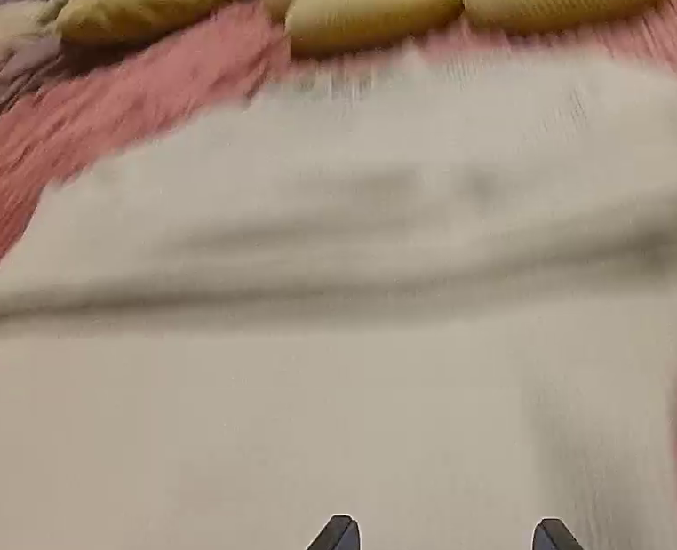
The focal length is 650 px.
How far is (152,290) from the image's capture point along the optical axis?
11.84 inches

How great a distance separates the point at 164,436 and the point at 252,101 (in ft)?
0.98

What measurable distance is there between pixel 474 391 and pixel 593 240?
78 mm

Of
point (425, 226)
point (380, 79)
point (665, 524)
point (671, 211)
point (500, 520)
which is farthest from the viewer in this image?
point (380, 79)

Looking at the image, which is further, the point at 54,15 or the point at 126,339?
the point at 54,15

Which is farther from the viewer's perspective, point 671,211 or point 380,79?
point 380,79

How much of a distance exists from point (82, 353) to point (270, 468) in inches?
5.27

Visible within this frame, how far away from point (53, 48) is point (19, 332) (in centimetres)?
73.8

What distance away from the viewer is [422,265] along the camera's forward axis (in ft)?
0.83

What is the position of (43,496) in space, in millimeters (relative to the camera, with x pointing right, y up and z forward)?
(-114, -78, 223)

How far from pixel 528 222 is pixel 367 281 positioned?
6.6 centimetres

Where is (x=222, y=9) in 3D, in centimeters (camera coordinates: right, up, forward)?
(-16.0, 35.0, 81.7)

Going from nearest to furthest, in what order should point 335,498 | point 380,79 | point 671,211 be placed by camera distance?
point 335,498
point 671,211
point 380,79

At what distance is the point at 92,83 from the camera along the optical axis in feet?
2.61

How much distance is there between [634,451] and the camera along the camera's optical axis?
0.481 feet

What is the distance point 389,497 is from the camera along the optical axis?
174 mm

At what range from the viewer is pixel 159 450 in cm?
22.2

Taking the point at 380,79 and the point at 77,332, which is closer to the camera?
the point at 77,332

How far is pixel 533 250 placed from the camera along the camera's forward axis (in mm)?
235

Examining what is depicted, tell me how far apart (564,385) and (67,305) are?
0.804 ft

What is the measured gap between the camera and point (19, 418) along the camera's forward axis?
0.26 metres

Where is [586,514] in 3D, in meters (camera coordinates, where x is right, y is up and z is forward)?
(0.059, -0.057, 0.143)

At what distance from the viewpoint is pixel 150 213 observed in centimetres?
37.5
